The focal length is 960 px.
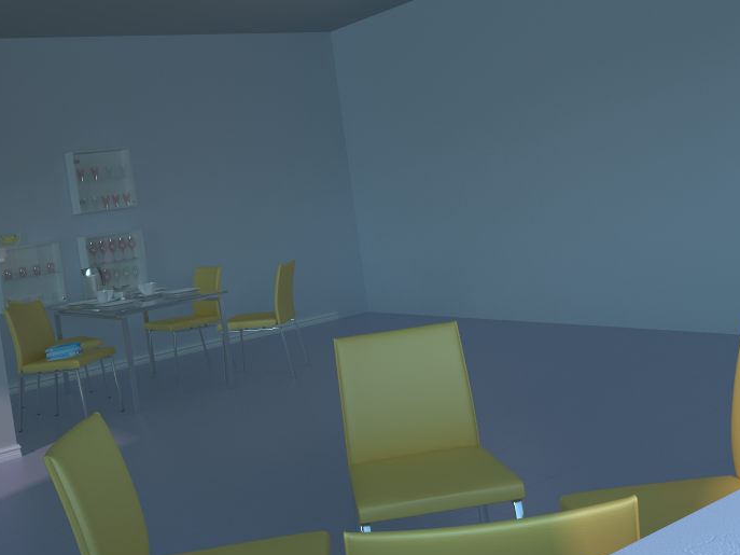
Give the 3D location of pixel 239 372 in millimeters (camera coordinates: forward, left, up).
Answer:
(6333, 864, -626)

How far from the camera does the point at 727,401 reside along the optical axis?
13.6 ft

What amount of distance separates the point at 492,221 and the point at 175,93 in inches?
105

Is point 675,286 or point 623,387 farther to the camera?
point 675,286

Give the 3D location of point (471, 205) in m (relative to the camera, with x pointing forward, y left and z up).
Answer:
(7.17, -0.75, 0.54)

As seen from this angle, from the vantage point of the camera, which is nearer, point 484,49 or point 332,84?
point 484,49

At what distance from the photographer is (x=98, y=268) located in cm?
640

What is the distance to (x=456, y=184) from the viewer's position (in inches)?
286

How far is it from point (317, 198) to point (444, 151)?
1400 mm

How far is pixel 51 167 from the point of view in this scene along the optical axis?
6.81 meters

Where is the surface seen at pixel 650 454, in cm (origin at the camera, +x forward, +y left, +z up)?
(356, -101, -64)

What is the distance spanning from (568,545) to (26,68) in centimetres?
645

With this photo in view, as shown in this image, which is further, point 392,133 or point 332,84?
point 332,84

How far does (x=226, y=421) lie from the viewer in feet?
16.2

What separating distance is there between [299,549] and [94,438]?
48 centimetres

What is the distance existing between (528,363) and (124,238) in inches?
126

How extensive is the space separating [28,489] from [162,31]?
4.17 meters

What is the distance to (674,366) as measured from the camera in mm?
4891

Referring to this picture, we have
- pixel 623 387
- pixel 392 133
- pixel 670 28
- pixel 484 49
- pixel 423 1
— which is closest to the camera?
pixel 623 387

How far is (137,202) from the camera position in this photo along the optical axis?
7.04 m

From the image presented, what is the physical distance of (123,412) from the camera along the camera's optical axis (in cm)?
552

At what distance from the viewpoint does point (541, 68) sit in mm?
6390

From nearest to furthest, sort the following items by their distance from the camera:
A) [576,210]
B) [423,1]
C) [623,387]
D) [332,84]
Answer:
[623,387]
[576,210]
[423,1]
[332,84]
